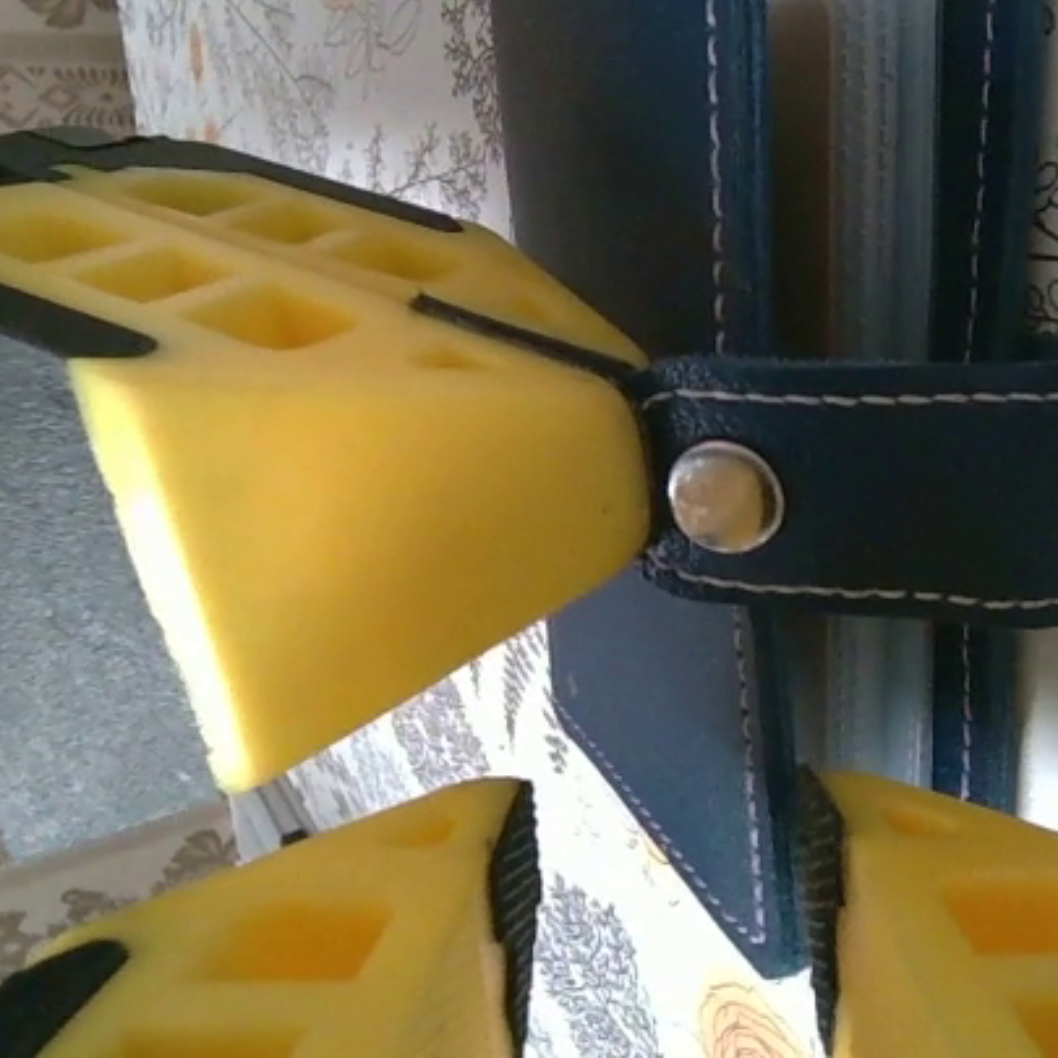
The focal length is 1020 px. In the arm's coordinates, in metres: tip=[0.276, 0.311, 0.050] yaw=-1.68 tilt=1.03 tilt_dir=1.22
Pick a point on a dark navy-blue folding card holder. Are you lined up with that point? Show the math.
Dark navy-blue folding card holder: at (636, 118)
Going straight down, the gripper lands at: (825, 757)
Error right in the image ~ -0.012 m
Error up in the image ~ 0.063 m
Image right, in the arm's axes = (cos(yaw), sin(yaw)) = (cos(-1.68), sin(-1.68)) = (-0.109, -0.994)
Image up, in the arm's axes = (-sin(yaw), cos(yaw)) = (0.994, -0.109)
Move = error right * image right + error up * image up = -0.012 * (-0.109, -0.994) + 0.063 * (0.994, -0.109) = (0.064, 0.005) m
New position = tip + move = (0.276, 0.311) + (0.064, 0.005) = (0.340, 0.316) m
Length of the move = sqrt(0.064**2 + 0.005**2) = 0.064 m
Lined up (within 0.02 m)? 0.064 >= 0.02, so no
